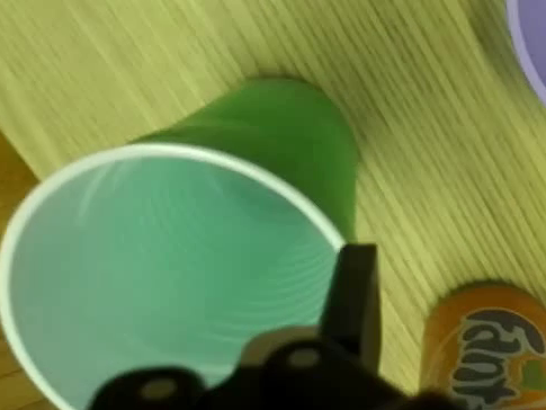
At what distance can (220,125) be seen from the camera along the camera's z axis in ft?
0.716

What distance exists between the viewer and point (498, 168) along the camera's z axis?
1.007ft

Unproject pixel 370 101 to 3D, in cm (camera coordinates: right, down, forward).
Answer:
(3.7, -3.9, 30.8)

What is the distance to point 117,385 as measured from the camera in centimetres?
11.5

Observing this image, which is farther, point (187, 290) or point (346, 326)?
point (187, 290)

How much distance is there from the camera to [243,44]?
0.311m

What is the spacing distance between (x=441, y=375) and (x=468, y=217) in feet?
0.213

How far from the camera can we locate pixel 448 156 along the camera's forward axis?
31.0 cm

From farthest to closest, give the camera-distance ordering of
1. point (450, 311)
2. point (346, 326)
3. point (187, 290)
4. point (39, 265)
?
point (450, 311) → point (187, 290) → point (39, 265) → point (346, 326)

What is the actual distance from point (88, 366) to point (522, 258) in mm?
176

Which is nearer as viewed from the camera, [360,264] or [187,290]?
[360,264]

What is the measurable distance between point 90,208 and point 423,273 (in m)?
0.159

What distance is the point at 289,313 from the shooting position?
0.854ft

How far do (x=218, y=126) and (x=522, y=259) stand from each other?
0.515 ft

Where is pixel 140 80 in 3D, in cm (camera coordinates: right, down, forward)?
(-4.8, -4.7, 32.7)

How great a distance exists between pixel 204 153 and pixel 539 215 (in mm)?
172

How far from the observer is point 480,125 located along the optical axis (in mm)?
302

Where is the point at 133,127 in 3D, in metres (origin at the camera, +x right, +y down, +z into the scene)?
(-0.052, -0.030, 0.335)

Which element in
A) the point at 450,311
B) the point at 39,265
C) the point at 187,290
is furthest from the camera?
the point at 450,311

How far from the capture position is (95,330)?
0.724 feet

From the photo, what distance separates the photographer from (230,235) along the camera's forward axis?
27.7cm

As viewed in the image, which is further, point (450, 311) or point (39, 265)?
point (450, 311)

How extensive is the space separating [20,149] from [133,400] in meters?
0.256
